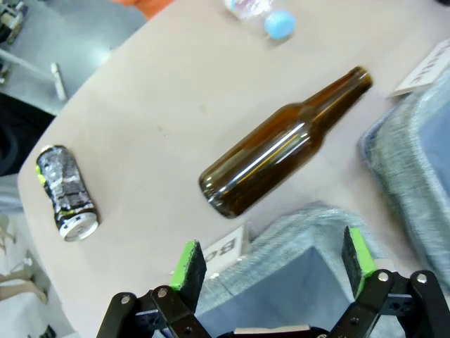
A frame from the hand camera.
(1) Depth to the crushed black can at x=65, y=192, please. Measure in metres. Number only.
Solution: 0.284
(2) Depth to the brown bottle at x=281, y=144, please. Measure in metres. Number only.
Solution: 0.209
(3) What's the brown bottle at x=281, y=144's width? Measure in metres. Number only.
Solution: 0.051
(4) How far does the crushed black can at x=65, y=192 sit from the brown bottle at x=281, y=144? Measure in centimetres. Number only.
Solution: 26.8
